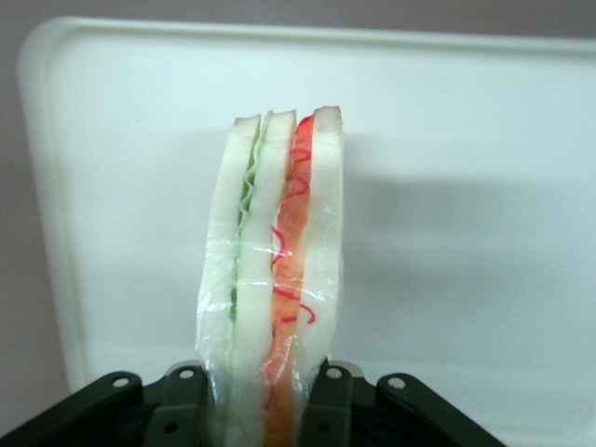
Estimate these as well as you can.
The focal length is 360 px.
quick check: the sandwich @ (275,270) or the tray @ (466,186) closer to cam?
sandwich

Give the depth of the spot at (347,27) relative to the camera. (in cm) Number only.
19.0

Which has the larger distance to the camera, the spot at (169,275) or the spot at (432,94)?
spot at (169,275)

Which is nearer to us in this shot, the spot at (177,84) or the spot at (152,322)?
spot at (177,84)

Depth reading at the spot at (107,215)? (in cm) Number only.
22.5

